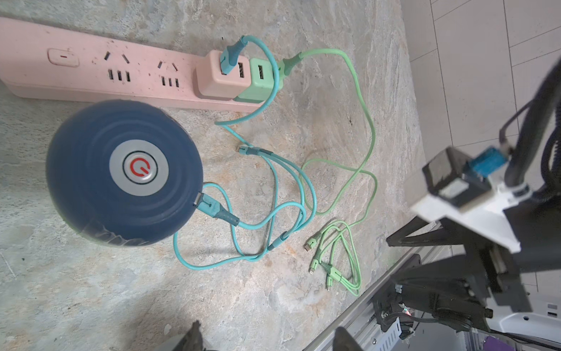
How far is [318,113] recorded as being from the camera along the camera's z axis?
0.403 metres

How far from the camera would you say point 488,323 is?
1.212 ft

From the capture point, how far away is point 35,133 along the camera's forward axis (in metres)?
0.183

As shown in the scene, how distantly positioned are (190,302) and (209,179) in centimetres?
12.5

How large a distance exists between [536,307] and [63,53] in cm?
60.8

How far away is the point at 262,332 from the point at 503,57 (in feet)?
2.356

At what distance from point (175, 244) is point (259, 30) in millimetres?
283

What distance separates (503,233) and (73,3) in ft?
1.328

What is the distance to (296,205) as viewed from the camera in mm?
330

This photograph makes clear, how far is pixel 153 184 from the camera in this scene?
12.9cm

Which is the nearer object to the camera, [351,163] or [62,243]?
[62,243]

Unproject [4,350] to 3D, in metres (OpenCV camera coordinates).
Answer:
(-0.201, 0.119, 0.152)

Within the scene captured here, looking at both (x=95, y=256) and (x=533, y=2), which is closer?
(x=95, y=256)

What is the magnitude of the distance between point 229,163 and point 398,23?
1.905 ft

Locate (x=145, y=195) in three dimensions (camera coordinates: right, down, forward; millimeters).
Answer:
(-73, 11, 126)

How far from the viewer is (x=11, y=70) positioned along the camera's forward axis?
6.40 inches

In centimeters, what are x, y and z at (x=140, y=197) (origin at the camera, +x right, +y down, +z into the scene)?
(-7.6, 1.1, 12.4)

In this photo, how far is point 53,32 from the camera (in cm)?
17.9

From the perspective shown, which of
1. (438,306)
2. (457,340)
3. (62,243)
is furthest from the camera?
(457,340)

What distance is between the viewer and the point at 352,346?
7.5cm

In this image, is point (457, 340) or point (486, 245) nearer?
point (486, 245)

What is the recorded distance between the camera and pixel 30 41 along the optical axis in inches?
6.72

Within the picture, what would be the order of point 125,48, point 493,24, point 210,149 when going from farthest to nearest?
point 493,24
point 210,149
point 125,48
